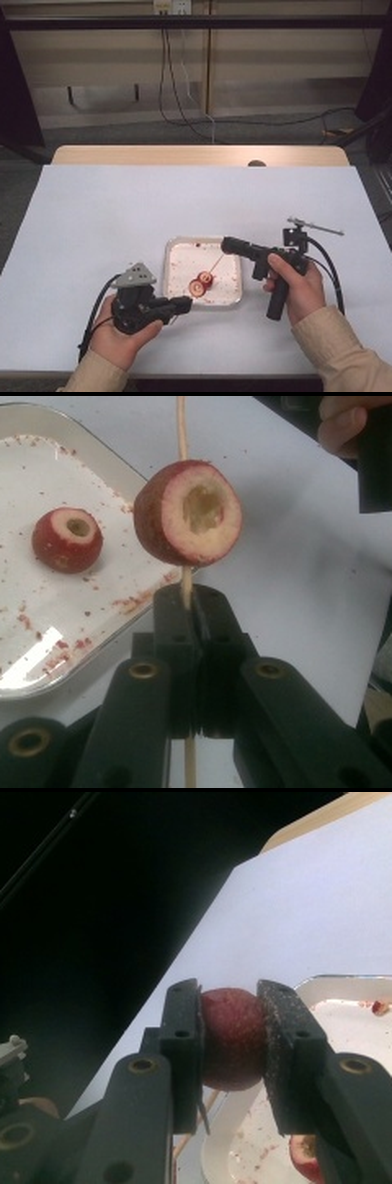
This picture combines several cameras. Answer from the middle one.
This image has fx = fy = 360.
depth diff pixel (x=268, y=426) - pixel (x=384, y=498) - 238 mm.
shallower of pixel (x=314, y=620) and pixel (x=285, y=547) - Pixel (x=314, y=620).
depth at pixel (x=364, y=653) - 243 mm.
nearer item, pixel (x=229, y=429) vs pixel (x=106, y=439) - Pixel (x=106, y=439).
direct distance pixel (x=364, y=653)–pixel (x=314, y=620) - 39 mm.
